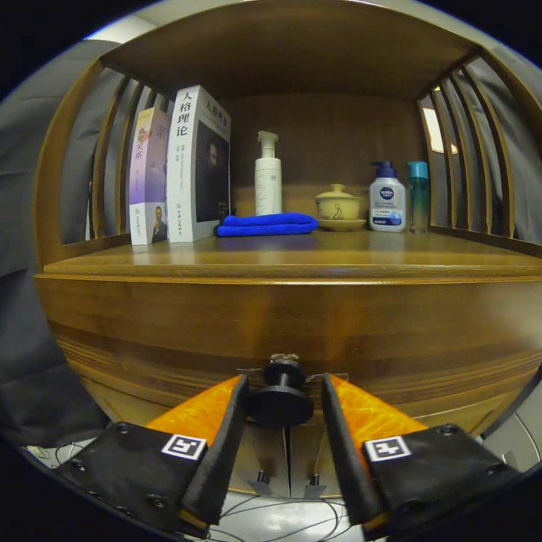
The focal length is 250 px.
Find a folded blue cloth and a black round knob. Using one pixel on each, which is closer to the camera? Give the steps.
Folded blue cloth: pixel (266, 224), depth ≈ 31.8 cm
Black round knob: pixel (279, 405), depth ≈ 11.4 cm
Depths: 11.4 < 31.8
Answer: black round knob
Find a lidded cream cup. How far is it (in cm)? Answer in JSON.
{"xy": [339, 205], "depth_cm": 34.3}
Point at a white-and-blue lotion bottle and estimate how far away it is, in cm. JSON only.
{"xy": [387, 199], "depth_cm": 35.3}
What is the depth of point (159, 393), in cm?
16.9
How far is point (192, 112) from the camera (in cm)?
22.5
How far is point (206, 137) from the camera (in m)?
0.278
